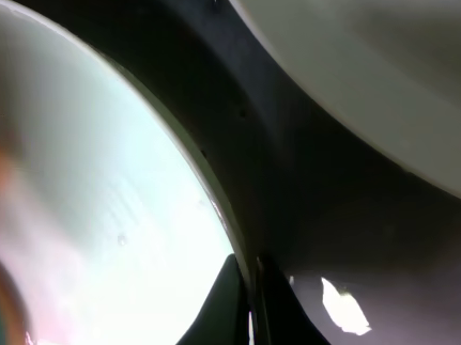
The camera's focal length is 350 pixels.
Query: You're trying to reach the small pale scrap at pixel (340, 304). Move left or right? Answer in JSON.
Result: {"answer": "right"}
